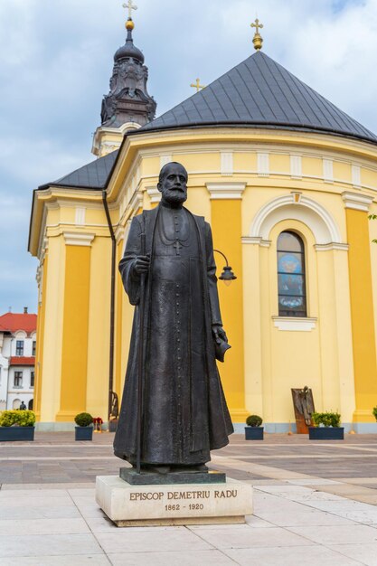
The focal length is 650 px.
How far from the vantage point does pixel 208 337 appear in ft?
19.9

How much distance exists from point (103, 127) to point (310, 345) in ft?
90.6

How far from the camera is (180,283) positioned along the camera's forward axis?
607 centimetres

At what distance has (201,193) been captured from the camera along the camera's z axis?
72.9 ft

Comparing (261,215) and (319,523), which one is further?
(261,215)

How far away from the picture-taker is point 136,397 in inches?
230

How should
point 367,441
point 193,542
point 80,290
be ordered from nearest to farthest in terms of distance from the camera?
1. point 193,542
2. point 367,441
3. point 80,290

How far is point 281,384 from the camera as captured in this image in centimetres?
2152

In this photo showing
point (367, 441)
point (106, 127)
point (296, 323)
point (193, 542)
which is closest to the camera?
point (193, 542)

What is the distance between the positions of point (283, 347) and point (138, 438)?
54.7ft

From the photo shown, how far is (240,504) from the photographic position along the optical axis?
5.46 metres

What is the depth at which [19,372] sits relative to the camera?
2830 inches

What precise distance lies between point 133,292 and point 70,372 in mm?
20621

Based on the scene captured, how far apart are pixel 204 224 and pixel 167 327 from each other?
3.89 ft

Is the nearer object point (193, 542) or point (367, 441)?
point (193, 542)

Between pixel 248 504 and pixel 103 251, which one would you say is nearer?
pixel 248 504

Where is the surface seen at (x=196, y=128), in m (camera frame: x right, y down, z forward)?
(0.28, -5.28, 22.17)

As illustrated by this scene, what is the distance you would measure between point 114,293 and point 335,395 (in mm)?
10155

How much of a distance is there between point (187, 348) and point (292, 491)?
262 cm

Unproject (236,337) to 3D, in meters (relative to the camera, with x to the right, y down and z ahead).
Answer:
(1.56, 1.78, 21.06)

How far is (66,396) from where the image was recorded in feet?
84.6

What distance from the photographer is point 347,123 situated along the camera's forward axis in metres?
25.1

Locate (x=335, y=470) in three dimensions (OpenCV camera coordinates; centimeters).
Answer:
(232, 295, 1019)
